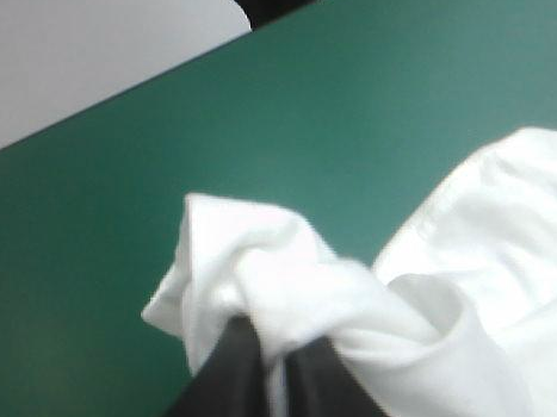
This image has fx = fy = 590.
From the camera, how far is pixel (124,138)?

12.9 inches

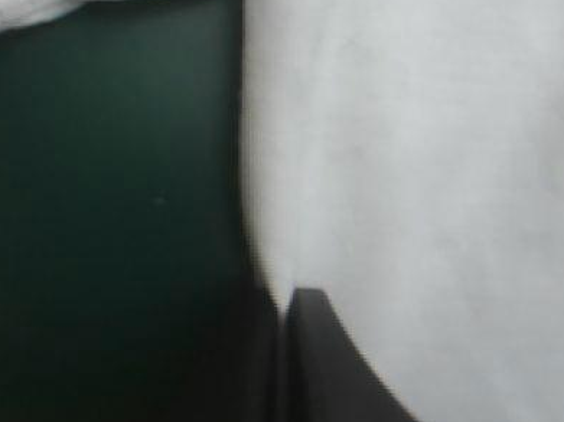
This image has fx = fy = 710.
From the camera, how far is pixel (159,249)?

4.8 inches

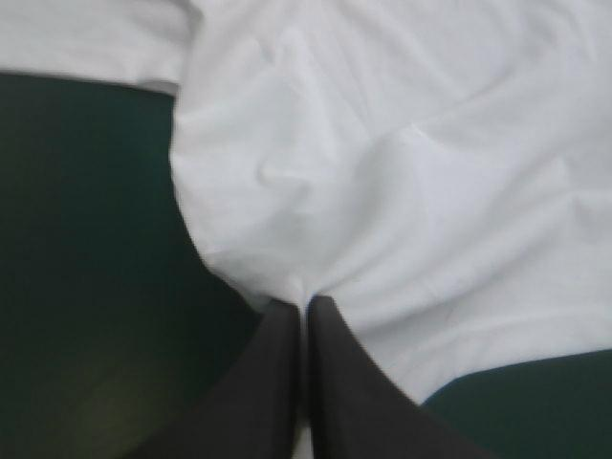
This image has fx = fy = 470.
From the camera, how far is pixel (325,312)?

4.1 inches

